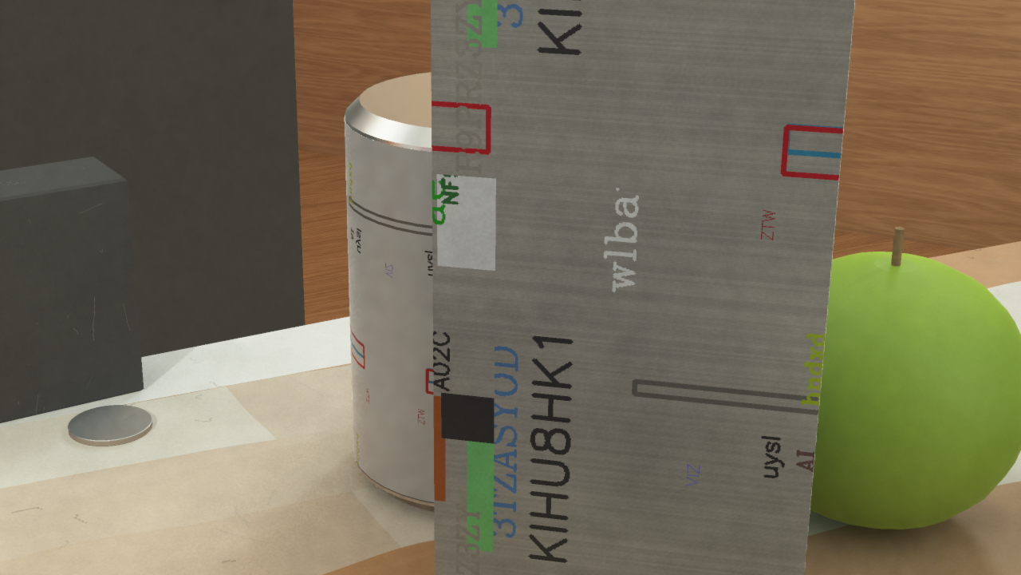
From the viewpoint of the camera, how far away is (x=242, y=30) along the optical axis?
0.87 m

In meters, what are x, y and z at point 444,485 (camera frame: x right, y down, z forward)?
(-0.016, 0.048, 0.384)

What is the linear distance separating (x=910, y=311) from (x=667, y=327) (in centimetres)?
8.3

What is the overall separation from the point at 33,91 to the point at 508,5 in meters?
0.54

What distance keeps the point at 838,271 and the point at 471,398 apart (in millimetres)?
113

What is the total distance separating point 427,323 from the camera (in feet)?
1.38

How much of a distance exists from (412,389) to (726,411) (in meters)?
0.10

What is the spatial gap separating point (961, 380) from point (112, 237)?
0.26 m

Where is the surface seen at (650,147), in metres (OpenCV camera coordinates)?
(0.030, -0.030, 0.344)

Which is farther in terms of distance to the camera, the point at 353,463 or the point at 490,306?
the point at 353,463

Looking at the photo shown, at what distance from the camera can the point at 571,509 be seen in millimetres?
379

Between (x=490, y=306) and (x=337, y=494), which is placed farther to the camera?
(x=337, y=494)

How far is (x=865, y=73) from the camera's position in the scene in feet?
9.79

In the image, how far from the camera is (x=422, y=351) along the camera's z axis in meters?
0.42

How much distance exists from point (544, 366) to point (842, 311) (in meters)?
0.09

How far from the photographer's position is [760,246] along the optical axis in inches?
13.62

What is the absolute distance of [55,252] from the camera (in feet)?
1.60

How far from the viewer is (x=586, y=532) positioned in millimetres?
380

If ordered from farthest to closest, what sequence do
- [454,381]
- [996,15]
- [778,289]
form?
[996,15] > [454,381] > [778,289]

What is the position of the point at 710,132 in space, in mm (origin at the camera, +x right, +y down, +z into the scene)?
(42, -33, 340)

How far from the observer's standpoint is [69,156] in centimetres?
84.2

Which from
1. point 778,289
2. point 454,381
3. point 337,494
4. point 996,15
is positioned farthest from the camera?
point 996,15

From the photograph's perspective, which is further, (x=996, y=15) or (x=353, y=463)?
(x=996, y=15)
